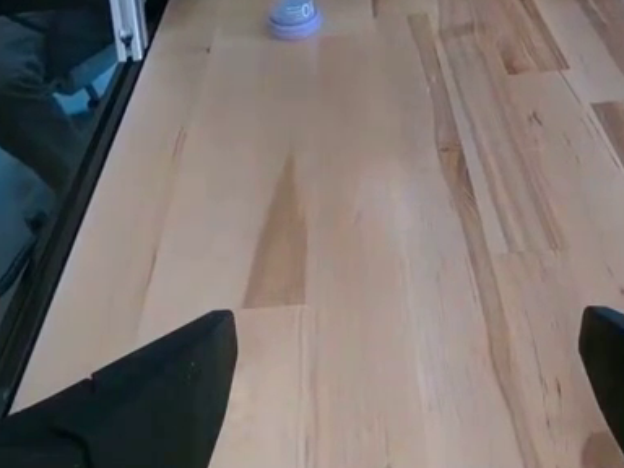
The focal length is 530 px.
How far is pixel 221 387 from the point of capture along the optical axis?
0.323ft

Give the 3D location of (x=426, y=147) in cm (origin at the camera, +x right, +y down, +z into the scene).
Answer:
(7.1, -5.3, 31.8)

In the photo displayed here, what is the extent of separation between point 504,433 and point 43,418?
18.4cm

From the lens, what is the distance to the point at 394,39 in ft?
1.317

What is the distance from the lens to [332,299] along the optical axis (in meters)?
0.258

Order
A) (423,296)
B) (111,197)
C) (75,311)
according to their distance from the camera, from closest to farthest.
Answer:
(423,296), (75,311), (111,197)

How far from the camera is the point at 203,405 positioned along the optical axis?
91mm

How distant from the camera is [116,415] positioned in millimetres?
67

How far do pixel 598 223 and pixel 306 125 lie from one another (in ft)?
0.619

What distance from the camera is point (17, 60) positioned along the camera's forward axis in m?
1.014

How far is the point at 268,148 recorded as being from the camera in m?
0.340

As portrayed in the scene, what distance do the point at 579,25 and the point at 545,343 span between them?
279 mm

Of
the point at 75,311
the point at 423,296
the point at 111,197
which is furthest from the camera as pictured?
the point at 111,197

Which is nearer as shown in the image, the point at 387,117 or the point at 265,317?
the point at 265,317

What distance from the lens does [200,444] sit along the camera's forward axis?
0.297 ft

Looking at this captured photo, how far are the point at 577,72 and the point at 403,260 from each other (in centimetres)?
20.0

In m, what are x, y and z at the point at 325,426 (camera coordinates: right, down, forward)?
(0.006, 0.080, 0.218)

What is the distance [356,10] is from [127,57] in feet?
0.622

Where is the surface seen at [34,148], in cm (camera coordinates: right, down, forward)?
(-55.4, -17.2, 112.1)

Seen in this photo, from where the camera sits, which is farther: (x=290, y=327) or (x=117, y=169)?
(x=117, y=169)

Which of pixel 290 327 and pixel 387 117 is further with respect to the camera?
pixel 387 117

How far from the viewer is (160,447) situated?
7.7 cm

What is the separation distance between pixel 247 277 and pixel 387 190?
9.2 centimetres
